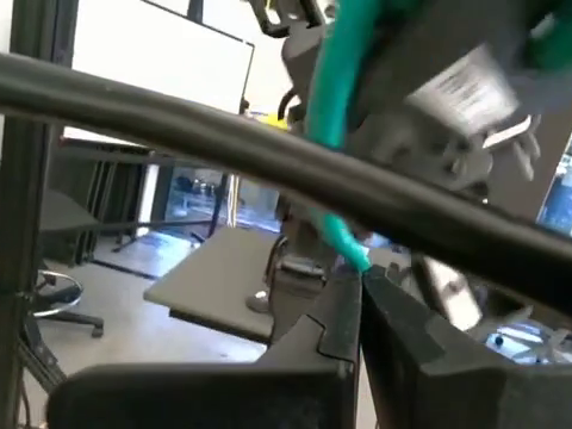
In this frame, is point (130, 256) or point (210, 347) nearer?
point (210, 347)

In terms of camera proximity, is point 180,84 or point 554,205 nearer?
point 180,84

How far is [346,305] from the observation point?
0.078 m

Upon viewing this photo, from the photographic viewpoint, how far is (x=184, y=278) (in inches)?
39.84

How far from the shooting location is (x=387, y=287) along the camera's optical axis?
0.286ft

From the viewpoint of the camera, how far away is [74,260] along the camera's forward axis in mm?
2748

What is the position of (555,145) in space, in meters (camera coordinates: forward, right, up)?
(2.949, 2.226, 0.568)

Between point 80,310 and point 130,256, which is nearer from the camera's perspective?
point 80,310

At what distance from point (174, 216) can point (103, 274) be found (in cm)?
88.8

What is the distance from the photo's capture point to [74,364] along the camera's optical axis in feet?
6.255

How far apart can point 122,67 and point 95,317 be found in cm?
156.7

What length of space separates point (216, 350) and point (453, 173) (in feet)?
7.537

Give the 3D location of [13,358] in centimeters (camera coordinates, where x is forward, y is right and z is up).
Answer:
(55.1, -36.5, -19.4)

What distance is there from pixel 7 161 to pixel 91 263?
2640mm

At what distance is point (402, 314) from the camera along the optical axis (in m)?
0.073

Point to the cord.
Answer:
[334, 179]

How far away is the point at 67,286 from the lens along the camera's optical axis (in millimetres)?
2292

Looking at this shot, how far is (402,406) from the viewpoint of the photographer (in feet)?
0.211
